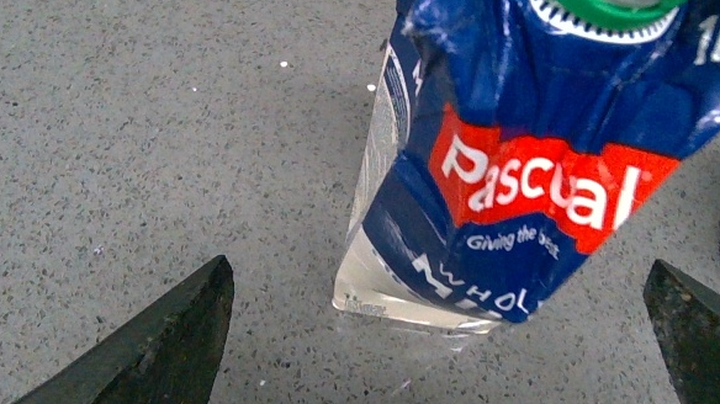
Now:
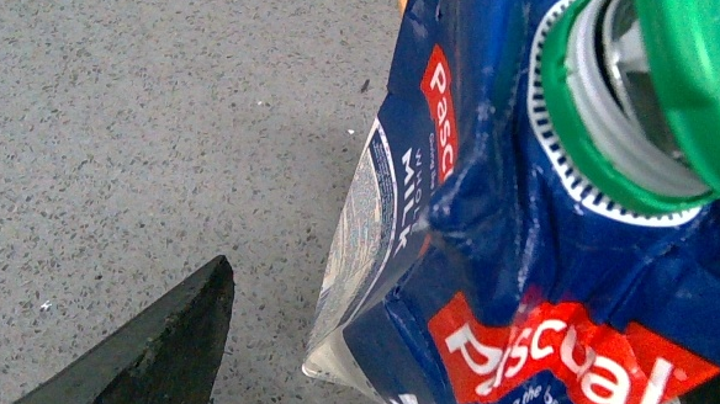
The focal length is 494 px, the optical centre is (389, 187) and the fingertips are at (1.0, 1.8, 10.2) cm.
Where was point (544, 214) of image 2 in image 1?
[518, 36]
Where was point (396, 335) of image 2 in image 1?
[405, 193]
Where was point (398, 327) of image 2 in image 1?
[406, 184]
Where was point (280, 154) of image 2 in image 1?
[305, 110]
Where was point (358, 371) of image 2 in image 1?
[377, 259]
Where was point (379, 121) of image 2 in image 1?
[389, 47]
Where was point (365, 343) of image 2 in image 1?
[380, 220]
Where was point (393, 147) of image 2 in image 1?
[405, 65]
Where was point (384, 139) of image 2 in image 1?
[396, 62]
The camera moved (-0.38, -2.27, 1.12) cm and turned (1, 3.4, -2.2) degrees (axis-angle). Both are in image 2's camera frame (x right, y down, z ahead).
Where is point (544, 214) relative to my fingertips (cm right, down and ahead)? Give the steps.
In image 1: (518, 36)
Lens distortion: small
Corrected for the turn = (518, 36) rotated by (-1, -3.4, 2.2) degrees = (492, 52)
Shift in y = 52 - 214 = -162 px
Pixels from centre = 52 - 187 = -135 px
Depth = (focal length * move down - pixels from centre * move ahead) / shift = (494 * (-2.27) - (-135) * 1.12) / (-162) = (-1121.38 - (-151.2)) / (-162) = -970.18 / (-162) = 6.0 cm
Right of the camera = (x - centre x) * depth / focal length = (544 - 389) * 6.0 / 494 = 1.9 cm
Down from the camera = (y - centre y) * depth / focal length = (214 - 187) * 6.0 / 494 = 0.3 cm
Offset = (right, down, depth) - fingertips = (1.9, 0.3, 6.0) - (1.0, 1.8, 10.2) = (0.9, -1.5, -4.2) cm
Between the fingers? no
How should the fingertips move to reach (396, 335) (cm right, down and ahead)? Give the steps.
In image 1: (405, 193)
Lens distortion: small
Corrected for the turn = (405, 193) rotated by (-1, -3.4, 2.2) degrees = (375, 202)
Shift in y = 202 - 335 = -133 px
Pixels from centre = 202 - 187 = 15 px
Depth = (focal length * move down - pixels from centre * move ahead) / shift = (494 * (-2.27) - 15 * 1.12) / (-133) = (-1121.38 - 16.8) / (-133) = -1138.18 / (-133) = 8.6 cm
Right of the camera = (x - centre x) * depth / focal length = (396 - 389) * 8.6 / 494 = 0.1 cm
Down from the camera = (y - centre y) * depth / focal length = (335 - 187) * 8.6 / 494 = 2.6 cm
Offset = (right, down, depth) - fingertips = (0.1, 2.6, 8.6) - (1.0, 1.8, 10.2) = (-0.9, 0.8, -1.6) cm
Between the fingers? yes
